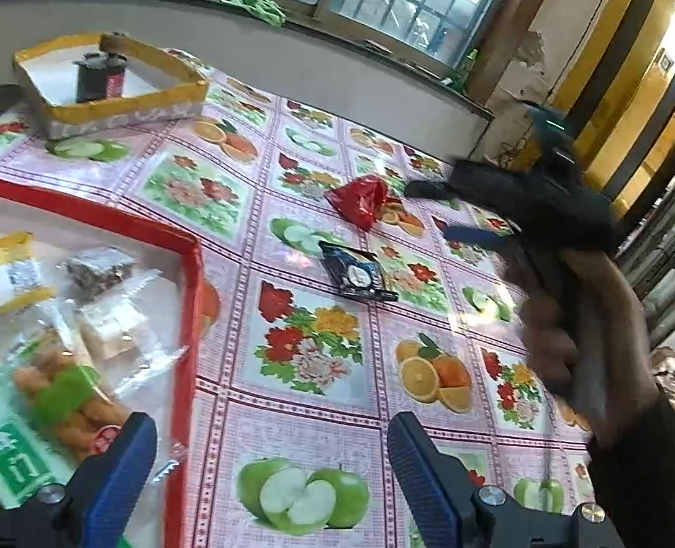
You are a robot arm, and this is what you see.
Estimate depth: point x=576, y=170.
0.215 m, roughly.

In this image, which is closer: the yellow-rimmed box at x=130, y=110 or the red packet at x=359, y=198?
Looks like the yellow-rimmed box.

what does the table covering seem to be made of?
it looks like shiny printed plastic or vinyl.

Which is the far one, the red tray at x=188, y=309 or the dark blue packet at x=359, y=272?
I think the dark blue packet.

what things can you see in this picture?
snack packets, two open boxes, a patterned tablecloth, a hand with a black gripper, a window

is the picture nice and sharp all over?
no, it's a bit soft and the hand on the right is blurred.

